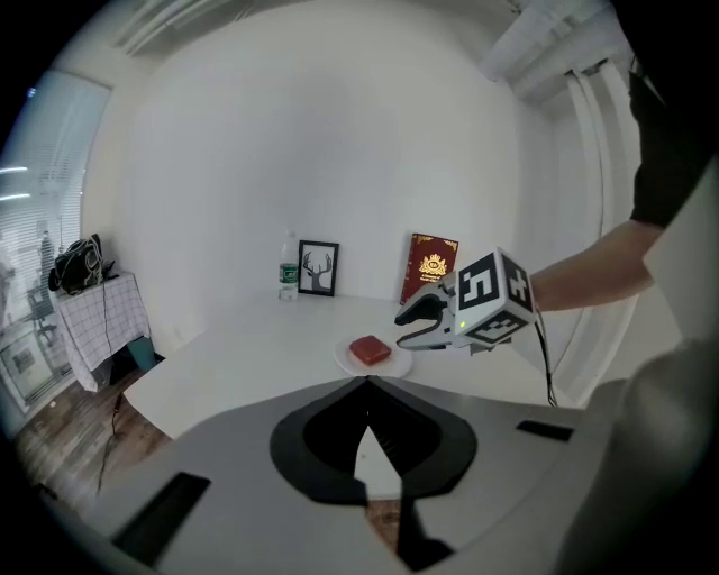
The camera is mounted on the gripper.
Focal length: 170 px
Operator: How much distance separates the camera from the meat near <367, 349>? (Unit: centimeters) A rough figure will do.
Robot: Approximately 32 cm.
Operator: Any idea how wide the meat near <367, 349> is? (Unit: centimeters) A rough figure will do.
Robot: About 7 cm across.
